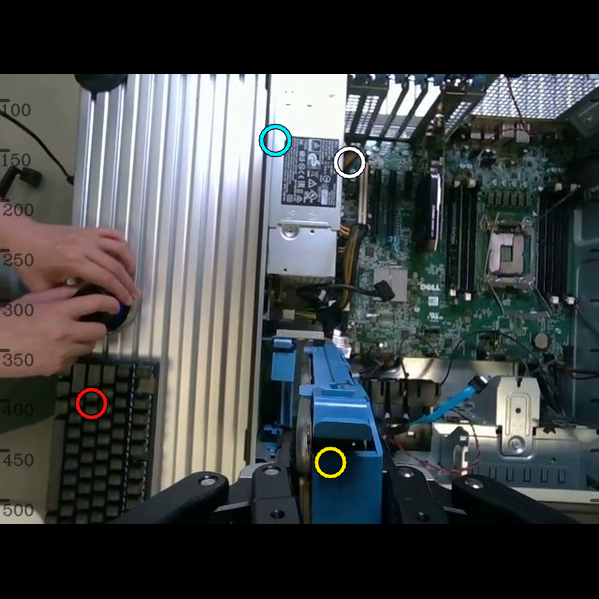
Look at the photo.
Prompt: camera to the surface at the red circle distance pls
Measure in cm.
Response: 46.8 centimeters

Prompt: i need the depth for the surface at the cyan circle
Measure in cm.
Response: 34.1 centimeters

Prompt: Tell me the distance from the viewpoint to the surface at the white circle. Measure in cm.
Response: 42.3 centimeters

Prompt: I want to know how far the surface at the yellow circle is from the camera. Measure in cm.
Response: 10.1 centimeters

